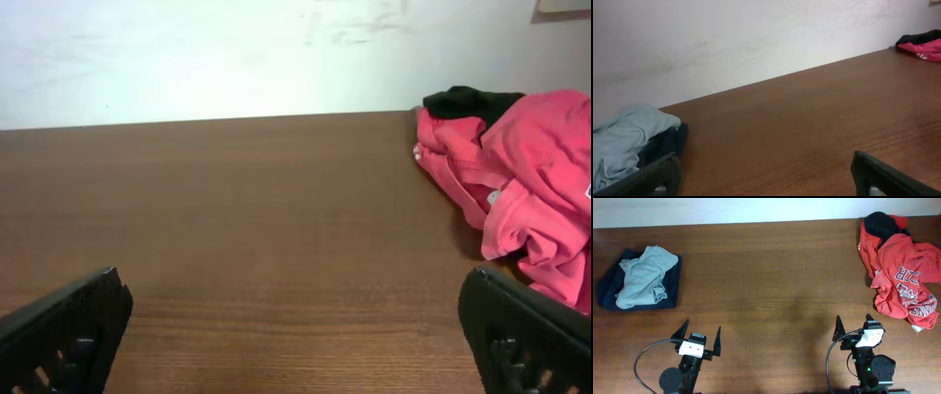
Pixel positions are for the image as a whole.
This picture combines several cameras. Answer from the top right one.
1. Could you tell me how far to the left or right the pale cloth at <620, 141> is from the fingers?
left 25.4cm
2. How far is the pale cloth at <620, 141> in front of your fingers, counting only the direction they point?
roughly 16.6cm
